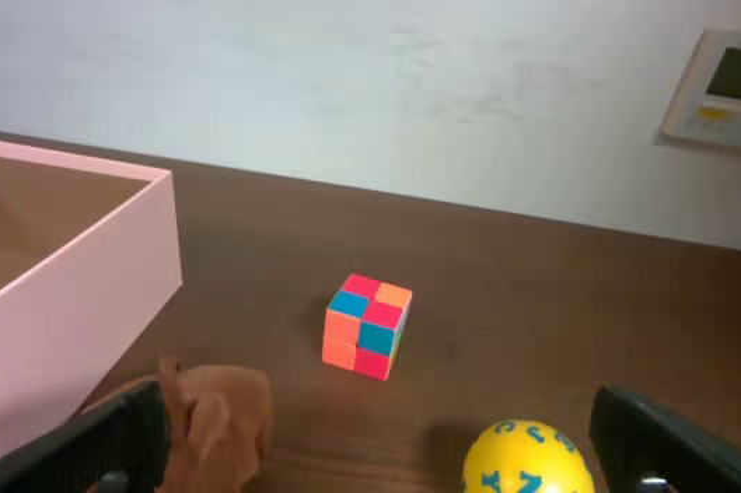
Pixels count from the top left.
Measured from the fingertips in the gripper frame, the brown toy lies 0.08 m left, 0.10 m down and 0.09 m forward.
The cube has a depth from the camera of 0.31 m.
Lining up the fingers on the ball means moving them 0.07 m right and 0.11 m down.
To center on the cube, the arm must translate left.
